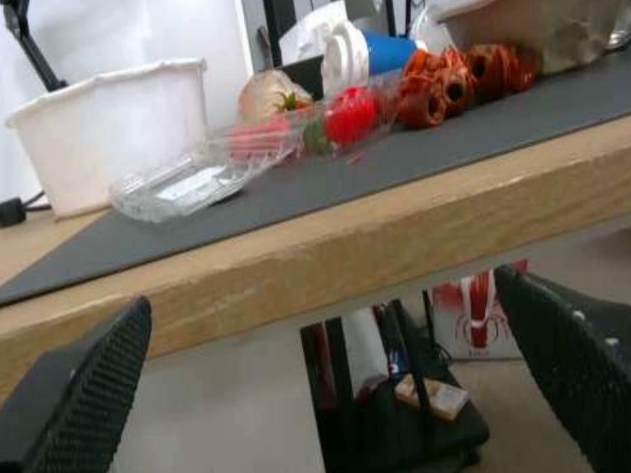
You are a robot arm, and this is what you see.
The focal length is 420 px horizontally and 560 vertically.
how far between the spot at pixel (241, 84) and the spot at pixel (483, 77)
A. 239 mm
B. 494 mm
B. 494 mm
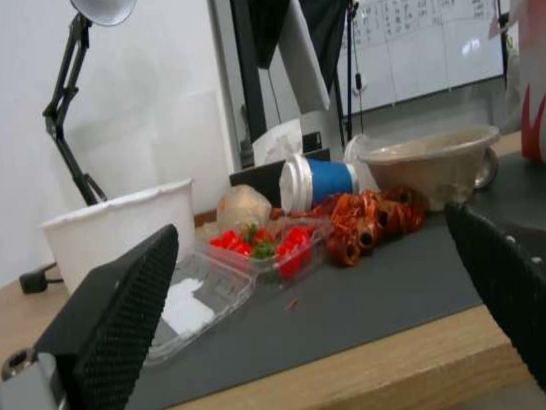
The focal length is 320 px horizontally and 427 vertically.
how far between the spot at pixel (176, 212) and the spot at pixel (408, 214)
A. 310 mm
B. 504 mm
A. 310 mm
